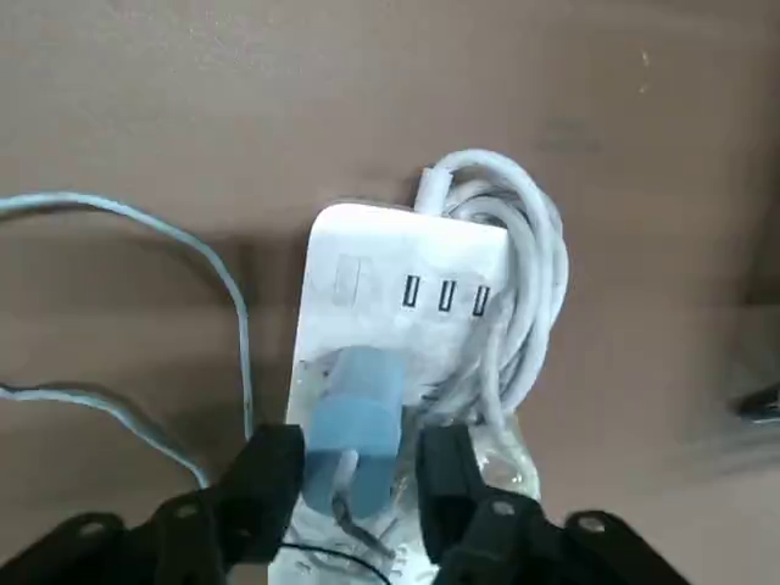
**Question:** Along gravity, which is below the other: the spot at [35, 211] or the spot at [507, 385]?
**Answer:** spot at [35, 211]

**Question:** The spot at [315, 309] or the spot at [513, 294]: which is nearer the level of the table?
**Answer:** spot at [315, 309]

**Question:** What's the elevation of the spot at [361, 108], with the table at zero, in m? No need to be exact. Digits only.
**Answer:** 0.00

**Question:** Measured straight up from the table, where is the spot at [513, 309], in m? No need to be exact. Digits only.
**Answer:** 0.05

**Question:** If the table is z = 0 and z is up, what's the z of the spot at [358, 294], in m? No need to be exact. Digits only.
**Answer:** 0.03

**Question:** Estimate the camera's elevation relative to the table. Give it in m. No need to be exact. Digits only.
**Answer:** 0.19

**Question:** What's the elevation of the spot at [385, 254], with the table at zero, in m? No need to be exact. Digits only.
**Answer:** 0.03

